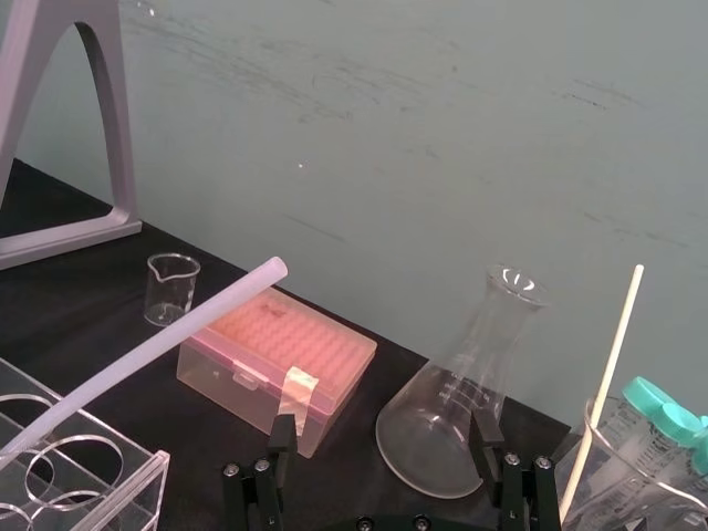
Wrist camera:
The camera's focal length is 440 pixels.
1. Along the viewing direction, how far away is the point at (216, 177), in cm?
74.8cm
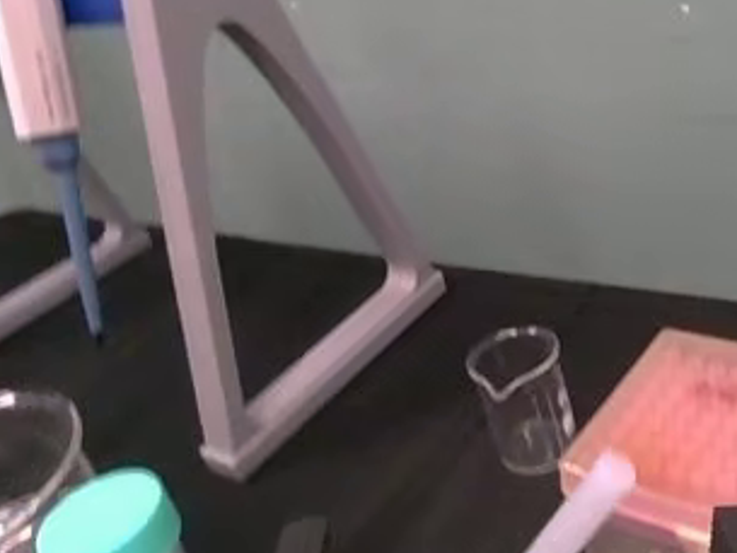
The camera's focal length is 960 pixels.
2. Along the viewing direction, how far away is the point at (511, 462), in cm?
40.5cm
